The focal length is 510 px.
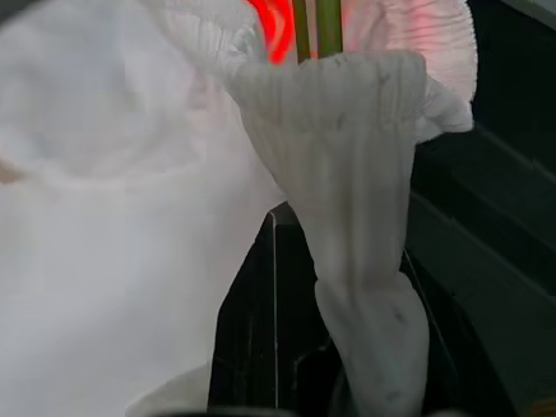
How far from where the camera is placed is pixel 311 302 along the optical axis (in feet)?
0.21

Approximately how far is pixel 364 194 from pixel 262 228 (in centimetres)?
2.1

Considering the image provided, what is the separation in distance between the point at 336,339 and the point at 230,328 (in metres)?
0.01

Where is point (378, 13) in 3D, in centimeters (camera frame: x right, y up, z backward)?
(2.3, 4.6, -11.6)

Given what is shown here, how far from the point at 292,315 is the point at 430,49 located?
0.253ft

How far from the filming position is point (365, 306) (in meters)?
0.06

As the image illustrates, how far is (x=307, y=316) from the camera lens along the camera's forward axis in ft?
0.21

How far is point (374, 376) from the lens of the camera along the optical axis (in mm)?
62

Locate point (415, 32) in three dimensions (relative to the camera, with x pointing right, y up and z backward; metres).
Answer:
(0.031, 0.040, -0.113)

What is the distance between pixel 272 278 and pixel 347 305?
11 mm

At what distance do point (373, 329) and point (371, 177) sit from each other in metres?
0.02

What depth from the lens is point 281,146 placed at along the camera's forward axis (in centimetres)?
6.2

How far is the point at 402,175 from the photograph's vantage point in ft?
0.20

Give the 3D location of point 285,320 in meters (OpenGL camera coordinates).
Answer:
(0.001, -0.014, -0.063)

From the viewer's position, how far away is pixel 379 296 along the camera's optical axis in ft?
0.21

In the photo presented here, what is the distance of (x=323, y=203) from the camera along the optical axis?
0.203 feet

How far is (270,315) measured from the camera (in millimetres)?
63

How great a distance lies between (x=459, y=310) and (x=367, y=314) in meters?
0.01
